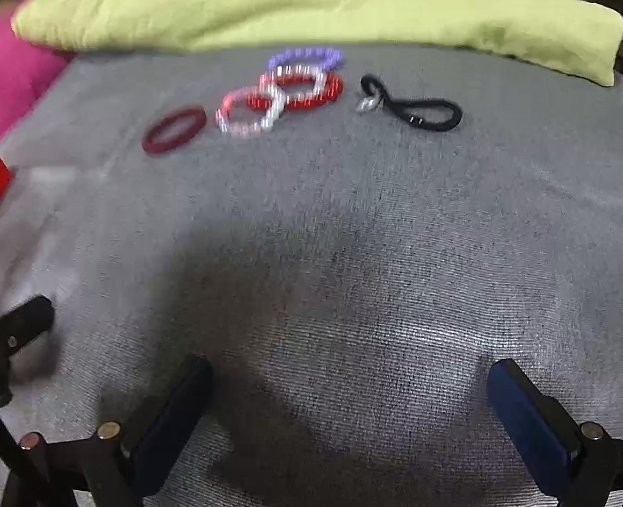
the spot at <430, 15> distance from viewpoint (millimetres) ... 256
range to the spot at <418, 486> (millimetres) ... 81
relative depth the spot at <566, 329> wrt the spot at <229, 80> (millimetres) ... -146
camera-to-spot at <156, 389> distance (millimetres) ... 110
